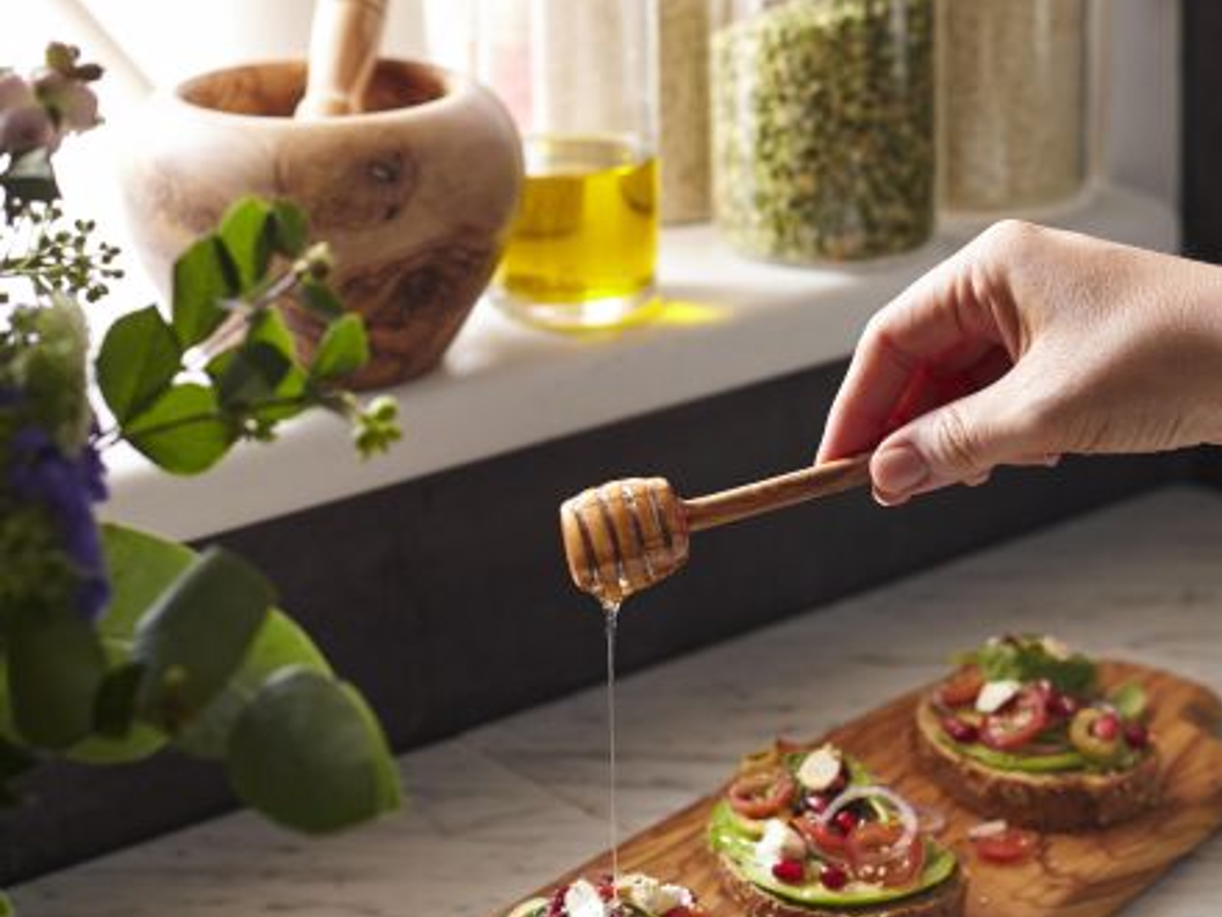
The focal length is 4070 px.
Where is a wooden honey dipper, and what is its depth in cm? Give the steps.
Location: (665, 523)
Edges: (567, 554), (867, 465)
Size in the image = sqrt((867 - 567)^2 + (554 - 465)^2) = 313 px
True size ≈ 9.9 cm
Distance = focal length * true size / size in the image = 4070 * 9.9 / 313 = 128.7 cm
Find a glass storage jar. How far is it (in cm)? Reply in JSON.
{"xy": [1006, 15], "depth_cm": 165.4}
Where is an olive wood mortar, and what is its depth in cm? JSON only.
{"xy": [345, 151], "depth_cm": 140.7}
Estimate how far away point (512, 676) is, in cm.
157.2
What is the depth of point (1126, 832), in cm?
145.3
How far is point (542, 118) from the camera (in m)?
1.586
